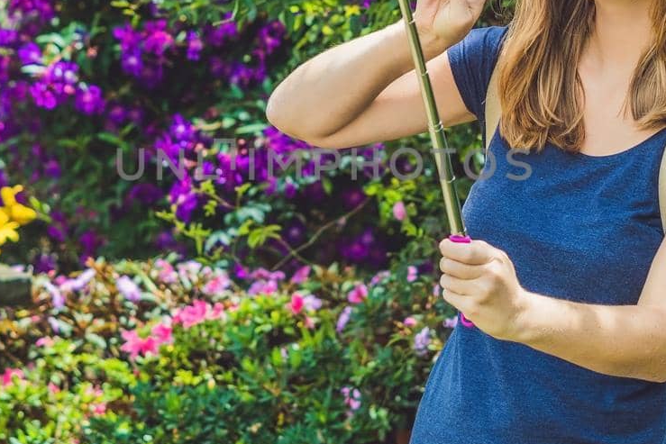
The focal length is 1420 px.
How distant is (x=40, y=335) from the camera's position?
11.6 ft

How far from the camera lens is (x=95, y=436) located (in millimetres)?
2867

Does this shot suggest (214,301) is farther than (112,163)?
No

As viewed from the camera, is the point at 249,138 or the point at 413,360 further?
the point at 249,138

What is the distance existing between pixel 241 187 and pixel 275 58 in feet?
1.85

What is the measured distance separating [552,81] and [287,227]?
2.45 m

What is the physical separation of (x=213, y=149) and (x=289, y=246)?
34 centimetres

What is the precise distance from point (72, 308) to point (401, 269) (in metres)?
1.02

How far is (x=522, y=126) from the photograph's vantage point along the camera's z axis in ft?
5.15

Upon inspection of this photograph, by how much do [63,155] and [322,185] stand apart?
3.49 ft

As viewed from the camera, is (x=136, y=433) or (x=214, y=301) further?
(x=214, y=301)

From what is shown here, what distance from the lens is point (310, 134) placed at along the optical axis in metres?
1.74

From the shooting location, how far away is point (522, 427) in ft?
4.99

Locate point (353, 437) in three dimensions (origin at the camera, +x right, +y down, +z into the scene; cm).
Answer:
(4, 42, 282)

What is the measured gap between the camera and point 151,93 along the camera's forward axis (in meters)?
4.34

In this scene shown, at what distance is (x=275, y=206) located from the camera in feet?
12.5

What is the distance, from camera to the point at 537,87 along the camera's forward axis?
159 cm

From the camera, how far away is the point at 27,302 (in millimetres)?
3406

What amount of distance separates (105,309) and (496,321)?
2.41 meters

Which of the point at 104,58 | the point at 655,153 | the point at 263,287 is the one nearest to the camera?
the point at 655,153

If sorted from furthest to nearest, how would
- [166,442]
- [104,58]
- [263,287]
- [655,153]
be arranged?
[104,58] → [263,287] → [166,442] → [655,153]

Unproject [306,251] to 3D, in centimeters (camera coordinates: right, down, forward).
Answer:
(-7, 8, 405)

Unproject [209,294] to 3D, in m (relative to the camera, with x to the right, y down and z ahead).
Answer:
(-0.31, 0.18, 3.57)
